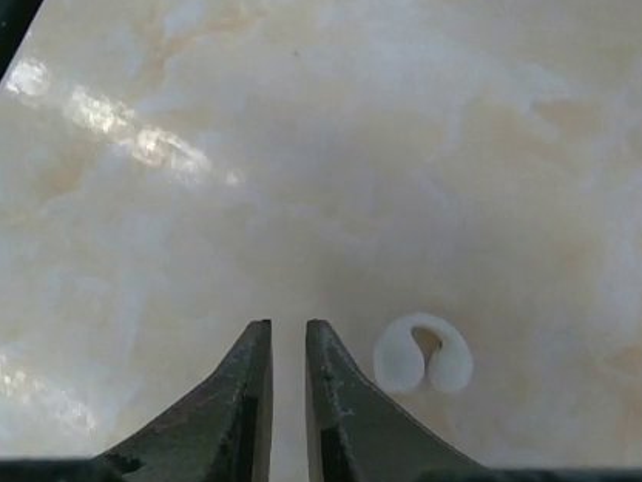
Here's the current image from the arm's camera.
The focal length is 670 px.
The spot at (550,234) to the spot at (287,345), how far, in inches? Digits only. 3.3
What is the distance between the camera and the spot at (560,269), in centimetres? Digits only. 19.7
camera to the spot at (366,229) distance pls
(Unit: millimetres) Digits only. 191
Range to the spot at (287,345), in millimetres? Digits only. 191
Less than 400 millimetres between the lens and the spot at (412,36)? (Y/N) Y.
